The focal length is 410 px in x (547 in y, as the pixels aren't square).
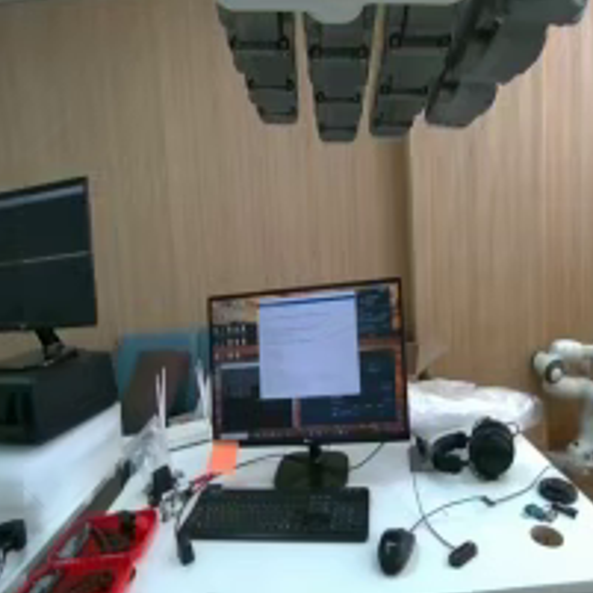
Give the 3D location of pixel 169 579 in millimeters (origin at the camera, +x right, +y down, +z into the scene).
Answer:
(-256, 431, 820)

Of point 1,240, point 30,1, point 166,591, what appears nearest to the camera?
point 166,591

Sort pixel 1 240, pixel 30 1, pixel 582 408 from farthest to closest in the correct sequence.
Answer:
pixel 30 1
pixel 582 408
pixel 1 240

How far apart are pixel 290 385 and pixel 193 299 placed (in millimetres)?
1924

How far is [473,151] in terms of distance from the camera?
246.5 cm

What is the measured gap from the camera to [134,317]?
289.3 centimetres

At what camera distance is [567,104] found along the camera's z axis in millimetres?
2457

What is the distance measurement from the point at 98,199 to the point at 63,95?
0.592 metres

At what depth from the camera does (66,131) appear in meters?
2.880

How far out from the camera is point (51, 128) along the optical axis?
2.887m

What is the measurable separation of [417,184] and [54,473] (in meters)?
2.168

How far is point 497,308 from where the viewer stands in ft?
8.224

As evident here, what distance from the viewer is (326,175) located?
2.751m

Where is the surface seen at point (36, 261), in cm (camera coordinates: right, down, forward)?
(-76.4, -7.9, 120.9)

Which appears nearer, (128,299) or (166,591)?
(166,591)

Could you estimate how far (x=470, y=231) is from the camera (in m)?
2.488

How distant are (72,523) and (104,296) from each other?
2.051 metres

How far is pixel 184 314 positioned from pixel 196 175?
2.408 ft

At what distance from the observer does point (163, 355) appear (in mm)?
2438

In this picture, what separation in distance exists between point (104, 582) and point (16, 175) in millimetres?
2865

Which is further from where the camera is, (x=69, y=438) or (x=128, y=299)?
(x=128, y=299)

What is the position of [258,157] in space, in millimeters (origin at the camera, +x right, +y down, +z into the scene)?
(-262, -717, 2784)

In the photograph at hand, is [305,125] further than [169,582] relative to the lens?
Yes
